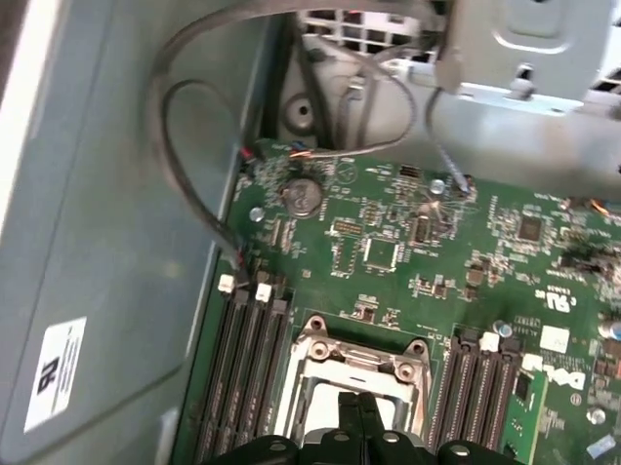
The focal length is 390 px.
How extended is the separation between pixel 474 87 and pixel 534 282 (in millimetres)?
120

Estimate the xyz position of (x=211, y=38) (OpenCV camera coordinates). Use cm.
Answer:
(-4.2, -8.2, 16.3)

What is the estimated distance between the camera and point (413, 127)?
22.9 cm

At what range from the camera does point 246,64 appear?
0.682ft

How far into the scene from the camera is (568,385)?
197 millimetres

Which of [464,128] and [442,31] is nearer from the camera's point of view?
[442,31]

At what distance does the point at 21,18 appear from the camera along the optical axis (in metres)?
0.08

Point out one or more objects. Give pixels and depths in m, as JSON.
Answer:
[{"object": "cpu cover", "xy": [325, 354], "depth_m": 0.204}, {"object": "green motherboard", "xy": [389, 251], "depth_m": 0.211}]

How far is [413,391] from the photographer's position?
199mm

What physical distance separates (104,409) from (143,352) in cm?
2.6

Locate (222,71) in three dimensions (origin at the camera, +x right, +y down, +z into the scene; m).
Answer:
(-0.041, -0.075, 0.181)

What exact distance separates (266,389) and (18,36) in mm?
185

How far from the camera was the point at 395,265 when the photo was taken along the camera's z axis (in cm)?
21.1

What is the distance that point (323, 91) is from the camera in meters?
0.24

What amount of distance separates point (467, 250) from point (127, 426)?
0.18m

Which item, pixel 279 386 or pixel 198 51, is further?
pixel 279 386

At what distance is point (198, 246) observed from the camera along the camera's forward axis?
19.8 centimetres

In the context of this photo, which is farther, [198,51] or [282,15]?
[282,15]
